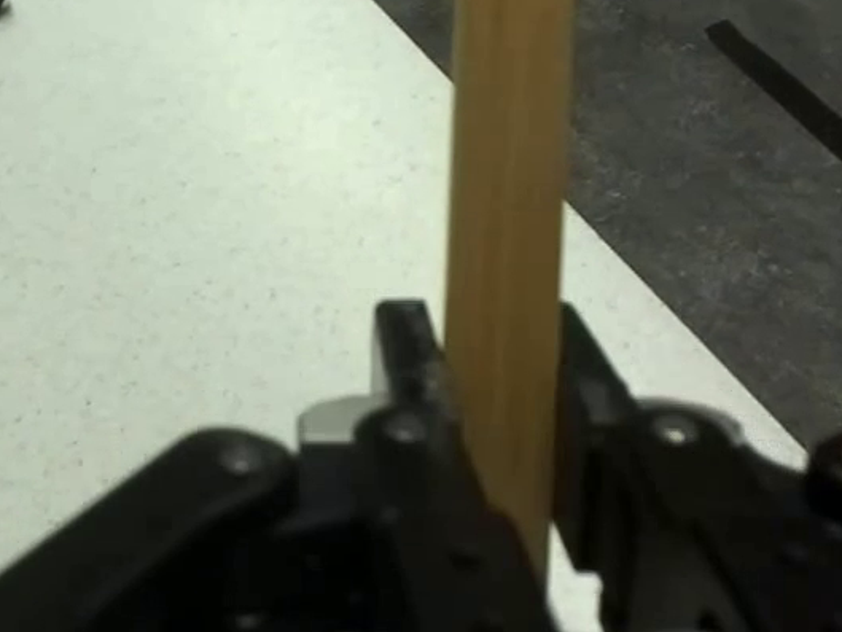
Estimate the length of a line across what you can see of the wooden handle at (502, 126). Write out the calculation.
Real size ≈ 1.4 cm
Opposite edges: (454, 124), (567, 129)
Size in the image = √((567 − 454)² + (129 − 124)²) = 113 px
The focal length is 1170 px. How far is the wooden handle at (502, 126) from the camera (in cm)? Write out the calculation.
Depth = focal length × real size / size in the image = 1170 × 1.4 / 113 = 14.5 cm
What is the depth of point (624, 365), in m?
0.376
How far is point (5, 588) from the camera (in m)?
0.101
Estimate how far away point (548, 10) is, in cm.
14.1
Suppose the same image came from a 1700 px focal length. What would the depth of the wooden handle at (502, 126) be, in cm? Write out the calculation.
Depth = focal length × real size / size in the image = 1700 × 1.4 / 113 = 21.1 cm
